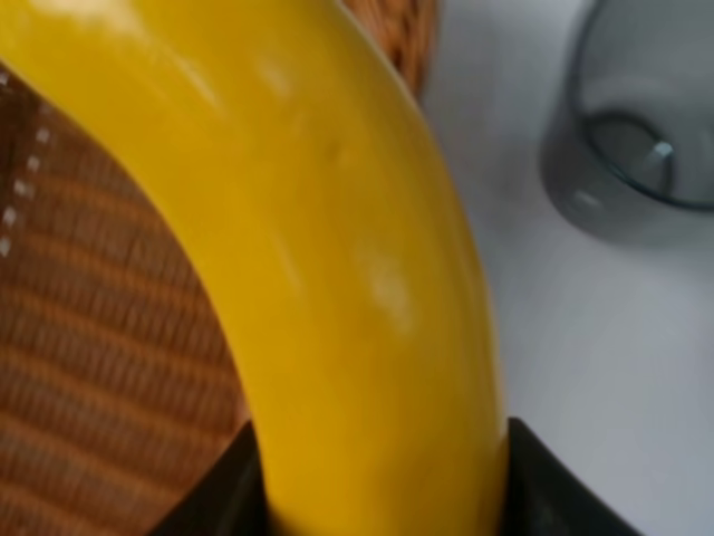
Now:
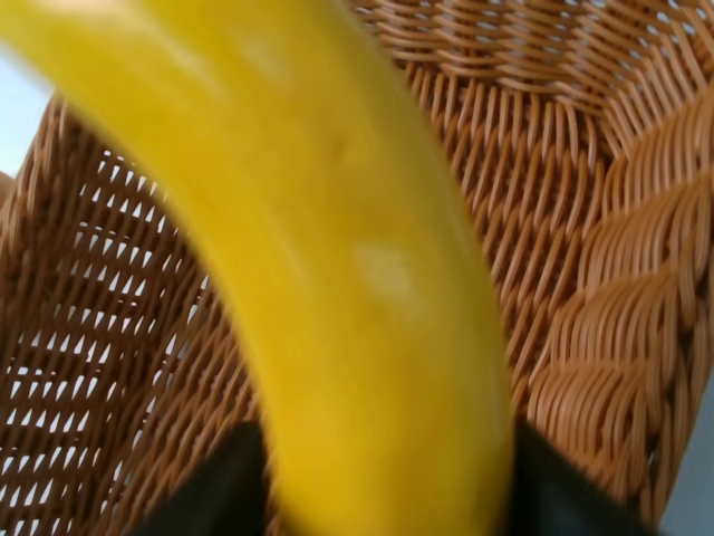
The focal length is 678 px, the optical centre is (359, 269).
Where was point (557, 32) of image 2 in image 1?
out of view
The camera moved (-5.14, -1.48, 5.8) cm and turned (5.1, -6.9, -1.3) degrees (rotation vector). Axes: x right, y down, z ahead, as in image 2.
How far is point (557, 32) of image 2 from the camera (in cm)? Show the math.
Same point in image 1: out of view, so can't triangulate
Depth by eye ≈ 22.0 cm
